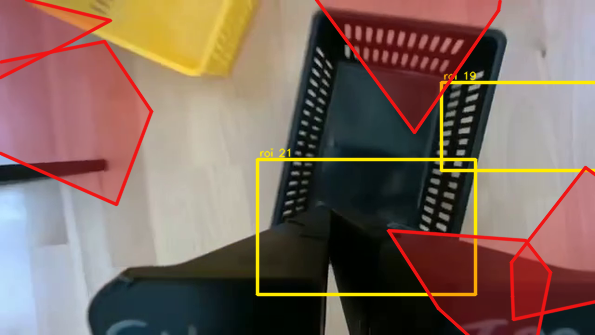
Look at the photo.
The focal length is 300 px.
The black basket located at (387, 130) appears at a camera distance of 23.0 cm.
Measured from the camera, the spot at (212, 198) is 25.8 cm away.
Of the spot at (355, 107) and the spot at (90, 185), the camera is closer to the spot at (355, 107).
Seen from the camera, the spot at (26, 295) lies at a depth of 29.5 cm.
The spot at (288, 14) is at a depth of 24.2 cm.
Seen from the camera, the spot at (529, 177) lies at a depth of 21.5 cm.
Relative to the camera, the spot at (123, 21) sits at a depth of 26.5 cm.
